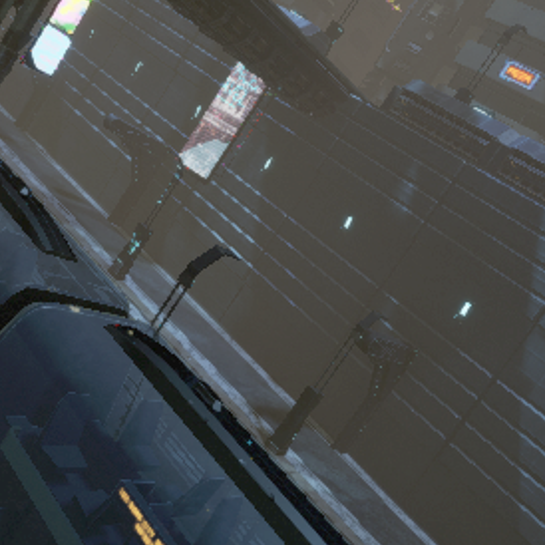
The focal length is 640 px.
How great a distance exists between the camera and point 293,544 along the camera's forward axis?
634 centimetres

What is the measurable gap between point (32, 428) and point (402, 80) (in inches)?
1444

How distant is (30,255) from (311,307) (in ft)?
53.1

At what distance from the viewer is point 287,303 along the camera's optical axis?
2769 cm

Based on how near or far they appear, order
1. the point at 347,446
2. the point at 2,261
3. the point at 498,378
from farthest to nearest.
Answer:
the point at 347,446 > the point at 498,378 > the point at 2,261

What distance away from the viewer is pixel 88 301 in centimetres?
978

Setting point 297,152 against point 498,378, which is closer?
point 498,378

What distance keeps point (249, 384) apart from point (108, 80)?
2236 centimetres

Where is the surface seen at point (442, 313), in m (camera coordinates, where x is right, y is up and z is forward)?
(6.57, -1.58, 23.46)

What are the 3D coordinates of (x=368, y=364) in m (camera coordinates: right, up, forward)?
(3.92, -3.68, 24.60)

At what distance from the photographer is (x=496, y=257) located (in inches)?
886

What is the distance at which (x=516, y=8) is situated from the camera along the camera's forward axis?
115 feet

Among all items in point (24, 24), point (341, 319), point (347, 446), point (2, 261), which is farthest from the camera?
point (341, 319)

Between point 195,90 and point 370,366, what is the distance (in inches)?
723

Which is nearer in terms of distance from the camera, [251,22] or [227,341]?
[251,22]

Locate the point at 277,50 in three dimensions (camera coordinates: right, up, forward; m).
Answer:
(0.40, 8.37, 24.96)

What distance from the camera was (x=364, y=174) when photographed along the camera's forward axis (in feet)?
88.3

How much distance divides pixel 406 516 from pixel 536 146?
1478 cm

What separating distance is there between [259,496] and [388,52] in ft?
130

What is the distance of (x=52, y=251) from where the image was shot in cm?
1010

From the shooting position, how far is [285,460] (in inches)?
813

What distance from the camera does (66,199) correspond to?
3402 cm
